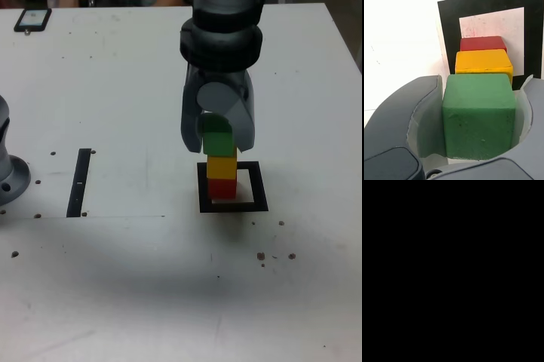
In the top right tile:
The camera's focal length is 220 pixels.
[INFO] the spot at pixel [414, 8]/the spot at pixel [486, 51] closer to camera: the spot at pixel [486, 51]
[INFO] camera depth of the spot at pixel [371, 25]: 21.9 cm
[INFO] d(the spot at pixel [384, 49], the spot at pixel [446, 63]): 6.8 cm
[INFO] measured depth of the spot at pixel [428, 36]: 22.4 cm
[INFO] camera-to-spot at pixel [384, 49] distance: 23.2 cm
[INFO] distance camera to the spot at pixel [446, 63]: 23.7 cm
